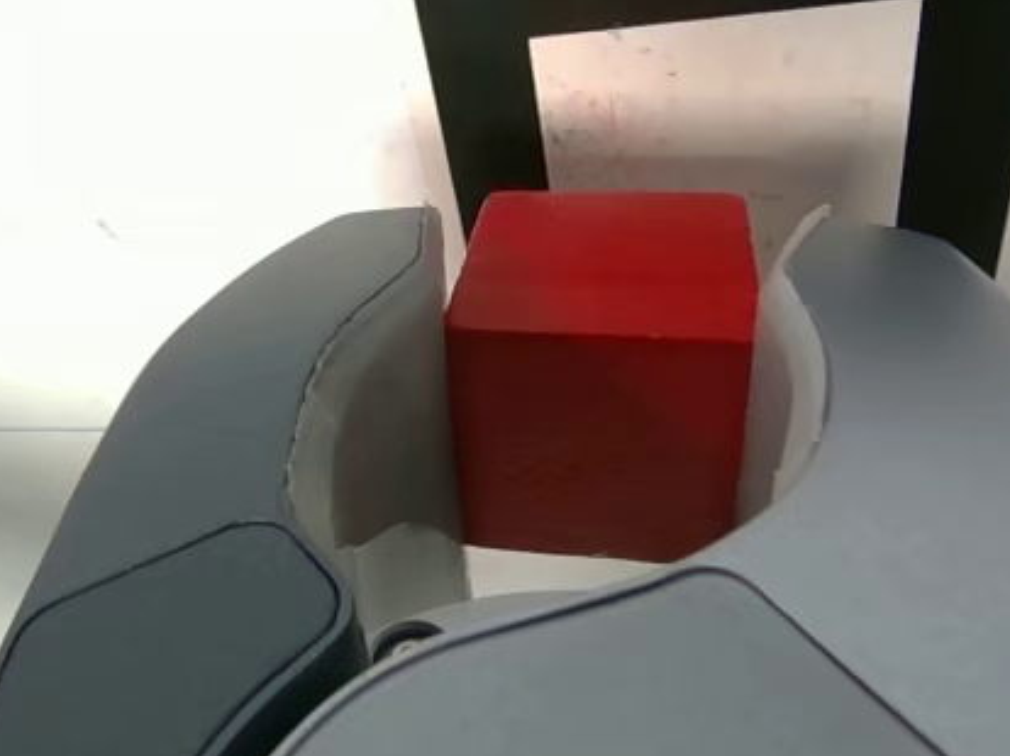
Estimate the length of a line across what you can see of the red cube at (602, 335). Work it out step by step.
True span ≈ 5.0 cm
Edge pixels: (602, 191), (602, 554)
Apparent span = 554 - 191 = 363 px
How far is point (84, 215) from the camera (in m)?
0.201
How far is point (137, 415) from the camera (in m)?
0.088
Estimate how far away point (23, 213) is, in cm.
20.3
